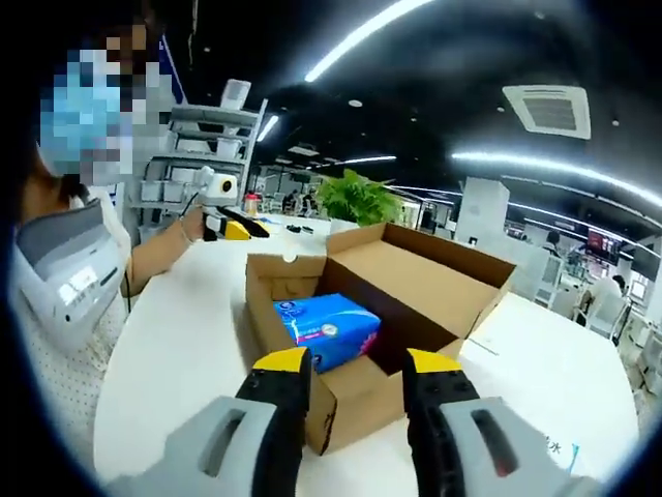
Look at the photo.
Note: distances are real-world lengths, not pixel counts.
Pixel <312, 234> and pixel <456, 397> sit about 115.7 centimetres from each other.
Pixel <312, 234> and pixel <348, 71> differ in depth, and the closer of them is pixel <312, 234>.
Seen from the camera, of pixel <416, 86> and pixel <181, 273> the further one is pixel <416, 86>.
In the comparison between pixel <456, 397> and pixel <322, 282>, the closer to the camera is pixel <456, 397>.
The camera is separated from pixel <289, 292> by 38.1 centimetres.
